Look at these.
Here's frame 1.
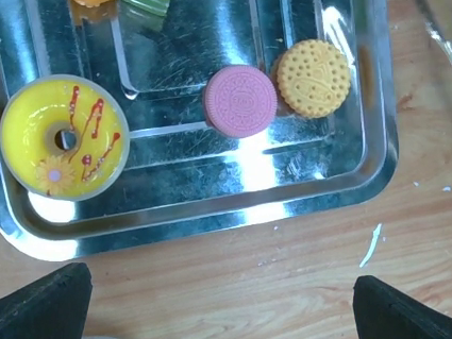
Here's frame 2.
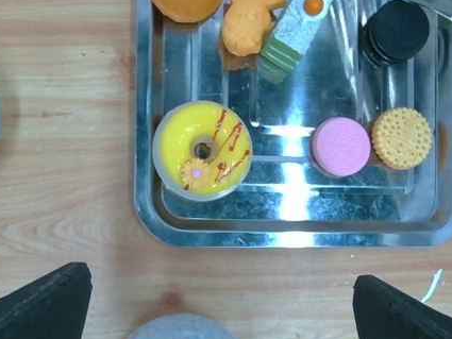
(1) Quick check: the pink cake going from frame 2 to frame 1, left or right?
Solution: Left.
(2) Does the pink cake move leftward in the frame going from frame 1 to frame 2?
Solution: No.
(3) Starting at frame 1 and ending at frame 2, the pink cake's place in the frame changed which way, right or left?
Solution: Right.
